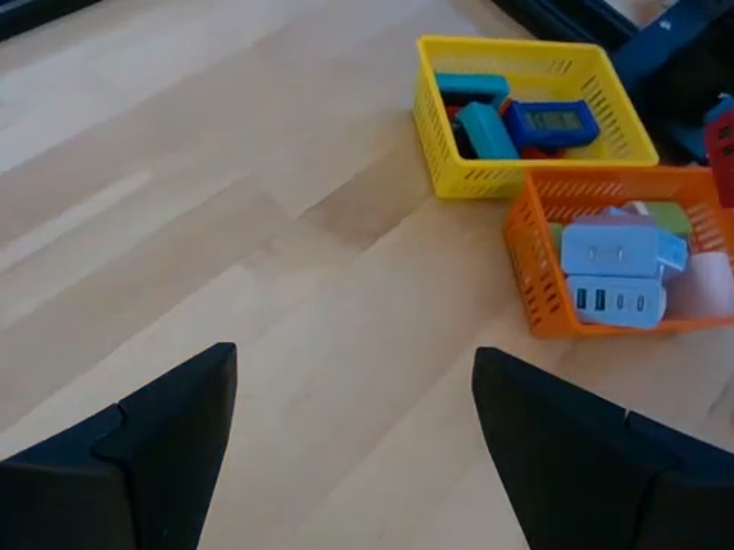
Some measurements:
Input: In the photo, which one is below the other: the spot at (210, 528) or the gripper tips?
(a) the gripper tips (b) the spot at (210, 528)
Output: (b)
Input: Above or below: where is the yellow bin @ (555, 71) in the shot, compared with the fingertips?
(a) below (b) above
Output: (b)
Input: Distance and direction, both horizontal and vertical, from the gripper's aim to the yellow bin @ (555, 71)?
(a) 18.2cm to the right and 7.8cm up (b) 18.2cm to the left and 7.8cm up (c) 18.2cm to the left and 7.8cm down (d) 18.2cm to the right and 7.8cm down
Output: (a)
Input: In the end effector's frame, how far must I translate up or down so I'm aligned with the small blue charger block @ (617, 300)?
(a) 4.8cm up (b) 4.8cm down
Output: (b)
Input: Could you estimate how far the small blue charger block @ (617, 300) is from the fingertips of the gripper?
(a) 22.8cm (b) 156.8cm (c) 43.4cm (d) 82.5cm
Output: (a)
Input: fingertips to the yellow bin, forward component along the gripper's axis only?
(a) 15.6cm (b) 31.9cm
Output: (b)
